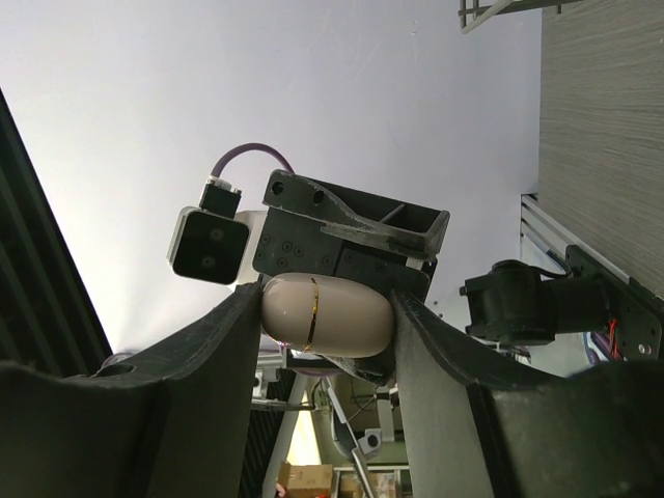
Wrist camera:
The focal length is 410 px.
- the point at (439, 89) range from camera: 0.661m
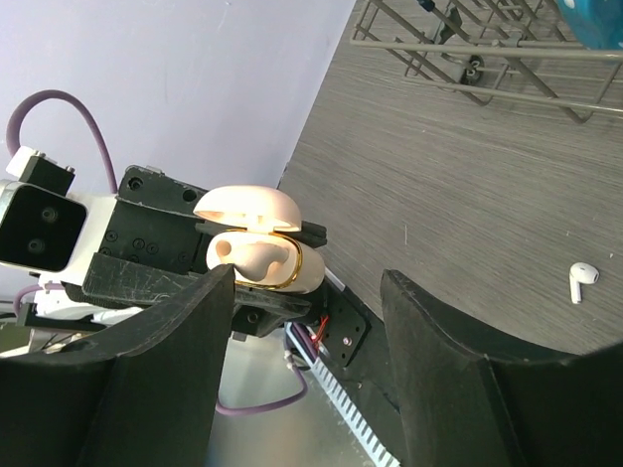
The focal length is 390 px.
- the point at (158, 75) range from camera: 0.596m
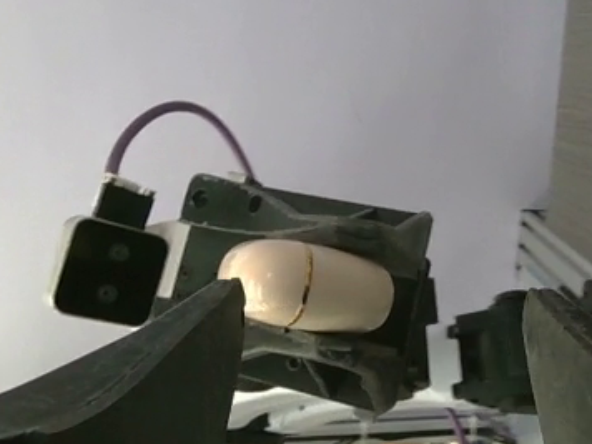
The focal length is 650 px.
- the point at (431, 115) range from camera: 0.747m
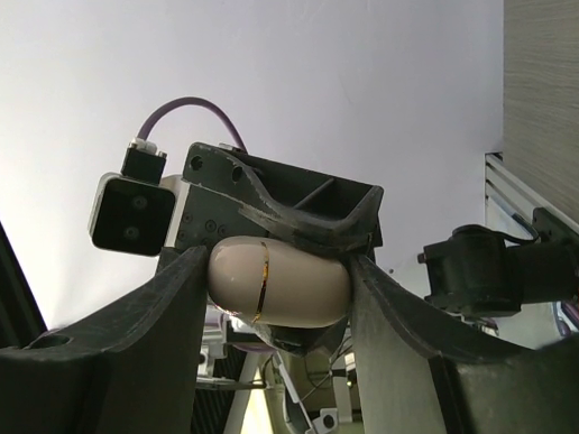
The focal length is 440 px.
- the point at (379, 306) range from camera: 0.095m
